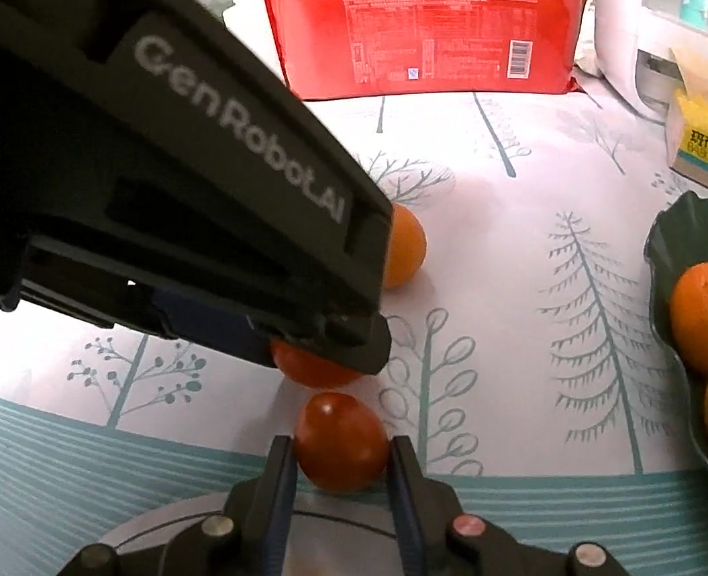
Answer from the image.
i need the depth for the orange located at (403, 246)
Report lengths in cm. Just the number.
16.1
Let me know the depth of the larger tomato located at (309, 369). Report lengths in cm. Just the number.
12.8
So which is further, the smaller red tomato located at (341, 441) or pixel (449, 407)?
pixel (449, 407)
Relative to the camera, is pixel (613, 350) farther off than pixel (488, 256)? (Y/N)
N.
